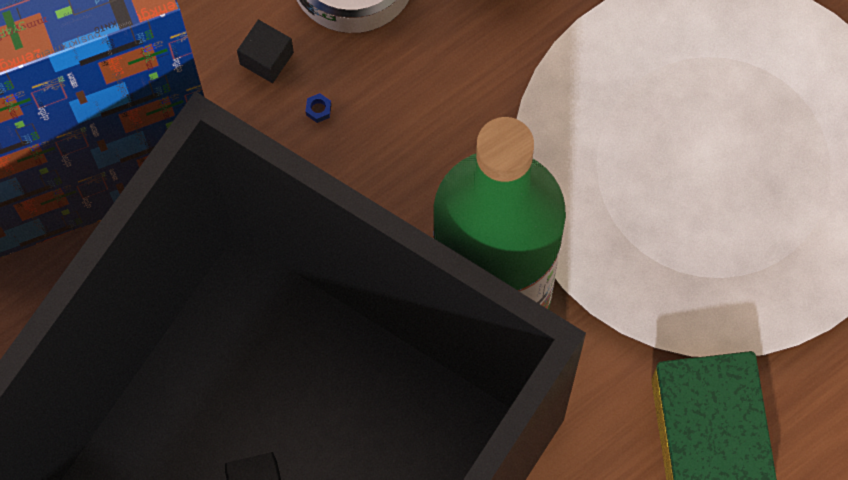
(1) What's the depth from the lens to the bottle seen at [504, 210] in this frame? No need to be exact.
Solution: Approx. 120 centimetres
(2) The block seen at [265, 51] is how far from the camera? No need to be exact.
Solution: Approx. 146 centimetres
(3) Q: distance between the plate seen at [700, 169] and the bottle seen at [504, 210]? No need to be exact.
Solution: Approx. 29 centimetres
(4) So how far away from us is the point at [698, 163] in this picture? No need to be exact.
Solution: Approx. 146 centimetres
